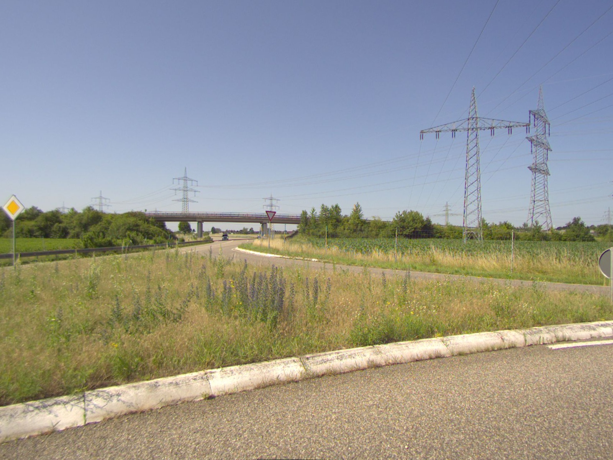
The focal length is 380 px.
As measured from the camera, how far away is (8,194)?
1162 centimetres

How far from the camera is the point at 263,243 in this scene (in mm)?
30565

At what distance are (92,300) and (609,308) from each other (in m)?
9.27

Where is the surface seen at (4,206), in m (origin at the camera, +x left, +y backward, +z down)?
(9.63, -11.64, -0.71)

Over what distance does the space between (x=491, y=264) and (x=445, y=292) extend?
10571 mm

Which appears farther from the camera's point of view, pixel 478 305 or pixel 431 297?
pixel 431 297

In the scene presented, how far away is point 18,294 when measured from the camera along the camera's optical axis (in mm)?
7002

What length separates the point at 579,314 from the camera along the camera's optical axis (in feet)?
20.7

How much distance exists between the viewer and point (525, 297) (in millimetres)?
7049

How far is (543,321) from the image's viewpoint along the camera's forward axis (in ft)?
19.8

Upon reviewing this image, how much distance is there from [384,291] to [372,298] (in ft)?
4.79

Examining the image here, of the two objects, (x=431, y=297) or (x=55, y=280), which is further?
(x=55, y=280)

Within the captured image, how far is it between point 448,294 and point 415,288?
1018 mm

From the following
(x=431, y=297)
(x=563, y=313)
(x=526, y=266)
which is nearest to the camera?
(x=563, y=313)

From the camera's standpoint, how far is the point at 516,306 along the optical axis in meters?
6.22

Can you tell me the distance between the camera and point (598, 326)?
610cm

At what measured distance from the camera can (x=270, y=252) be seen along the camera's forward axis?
2463 cm

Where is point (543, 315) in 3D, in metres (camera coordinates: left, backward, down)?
(-3.75, -6.14, 1.31)

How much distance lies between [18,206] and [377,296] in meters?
11.6

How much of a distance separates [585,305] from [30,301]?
32.4ft

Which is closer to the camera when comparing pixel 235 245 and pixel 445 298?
pixel 445 298

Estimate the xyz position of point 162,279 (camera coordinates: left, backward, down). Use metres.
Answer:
(3.48, -8.95, 1.15)

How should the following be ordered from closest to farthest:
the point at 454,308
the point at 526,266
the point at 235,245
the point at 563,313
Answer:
the point at 454,308
the point at 563,313
the point at 526,266
the point at 235,245
